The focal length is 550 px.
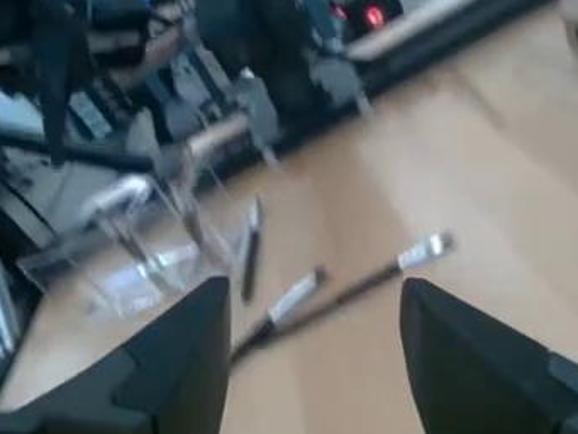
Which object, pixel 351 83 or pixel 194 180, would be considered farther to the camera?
pixel 351 83

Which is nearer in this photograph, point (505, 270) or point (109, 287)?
point (505, 270)

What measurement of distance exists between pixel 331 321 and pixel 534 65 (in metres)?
0.286

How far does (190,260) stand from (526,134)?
28.2 centimetres

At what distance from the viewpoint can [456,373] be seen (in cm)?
8.3

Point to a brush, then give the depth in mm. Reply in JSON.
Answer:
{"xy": [351, 292], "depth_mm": 356}

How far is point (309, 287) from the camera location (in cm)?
38.0

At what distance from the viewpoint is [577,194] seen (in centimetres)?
32.5

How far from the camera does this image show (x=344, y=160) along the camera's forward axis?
0.500 meters

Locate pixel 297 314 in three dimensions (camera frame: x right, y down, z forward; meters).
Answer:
(0.005, 0.064, 0.364)

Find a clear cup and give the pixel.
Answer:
(141,255)

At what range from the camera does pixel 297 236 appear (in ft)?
1.441

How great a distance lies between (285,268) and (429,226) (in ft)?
0.361

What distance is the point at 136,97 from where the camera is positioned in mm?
1786

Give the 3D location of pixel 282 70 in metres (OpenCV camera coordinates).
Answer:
(-0.007, -0.145, 0.548)

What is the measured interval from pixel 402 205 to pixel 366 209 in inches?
1.17

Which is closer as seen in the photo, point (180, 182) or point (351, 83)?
point (180, 182)

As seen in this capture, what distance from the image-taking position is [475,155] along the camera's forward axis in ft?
1.334

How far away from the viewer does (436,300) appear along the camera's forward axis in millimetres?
95
